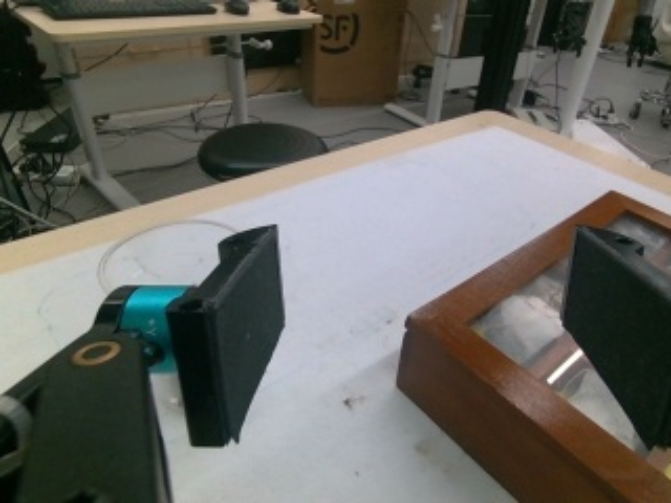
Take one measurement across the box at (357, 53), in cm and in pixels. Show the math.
Real size: about 55.5 cm
Edges: (302, 53), (399, 53)
Size in pixels = 399 - 302 = 97 px
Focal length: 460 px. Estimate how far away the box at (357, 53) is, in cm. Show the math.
Depth = focal length * real size / size in pixels = 460 * 55.5 / 97 = 263.2 cm
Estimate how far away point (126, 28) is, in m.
1.12
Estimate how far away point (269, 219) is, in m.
0.43
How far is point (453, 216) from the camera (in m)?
0.46
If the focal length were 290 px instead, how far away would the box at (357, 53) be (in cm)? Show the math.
Depth = focal length * real size / size in pixels = 290 * 55.5 / 97 = 165.9 cm
